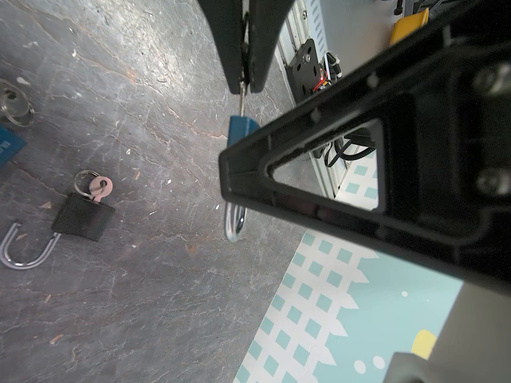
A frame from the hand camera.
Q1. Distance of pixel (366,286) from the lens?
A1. 19.7 in

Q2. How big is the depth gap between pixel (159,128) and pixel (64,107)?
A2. 2.1 in

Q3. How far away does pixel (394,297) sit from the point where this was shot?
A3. 18.5 in

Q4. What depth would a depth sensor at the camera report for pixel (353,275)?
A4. 20.5 in

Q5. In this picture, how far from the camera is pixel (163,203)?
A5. 8.6 in

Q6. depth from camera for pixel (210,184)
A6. 10.3 in

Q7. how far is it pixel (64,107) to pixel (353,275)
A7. 22.8 in

